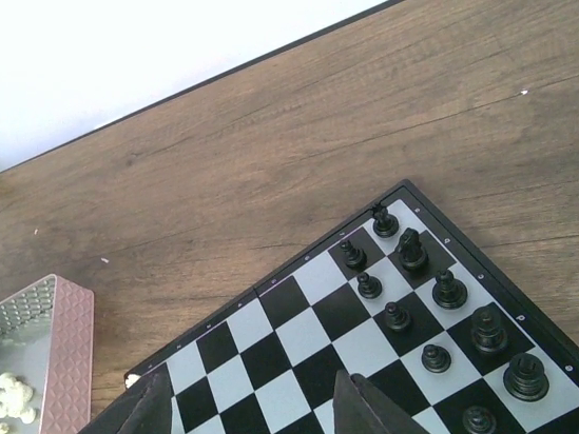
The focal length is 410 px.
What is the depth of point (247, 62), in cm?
53.3
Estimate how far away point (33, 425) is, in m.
0.403
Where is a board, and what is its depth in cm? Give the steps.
Position in the image: (252, 371)
Edge pixels: (174, 342), (571, 342)
Span in the image = 571 - 174 = 397 px
Physical span ≈ 26.4 cm
Depth = focal length · physical span / span in the image = 410 · 26.4 / 397 = 27.3 cm
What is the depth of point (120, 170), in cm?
54.4
